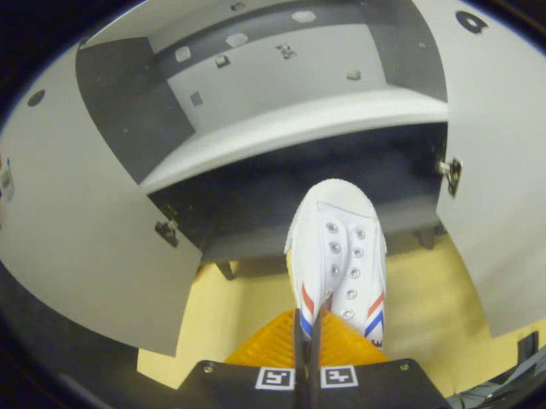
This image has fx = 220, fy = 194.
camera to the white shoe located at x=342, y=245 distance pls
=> 13.5 cm
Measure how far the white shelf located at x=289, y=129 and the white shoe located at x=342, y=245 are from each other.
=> 18.9 cm
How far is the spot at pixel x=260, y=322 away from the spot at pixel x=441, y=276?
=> 40.5 cm
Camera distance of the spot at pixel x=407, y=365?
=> 4.7 cm
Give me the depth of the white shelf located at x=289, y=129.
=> 25.8 cm
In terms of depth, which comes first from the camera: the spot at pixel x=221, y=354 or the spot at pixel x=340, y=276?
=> the spot at pixel x=340, y=276
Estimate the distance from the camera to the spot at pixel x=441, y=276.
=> 31.6 cm
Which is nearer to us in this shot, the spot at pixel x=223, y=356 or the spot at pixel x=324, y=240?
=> the spot at pixel x=324, y=240
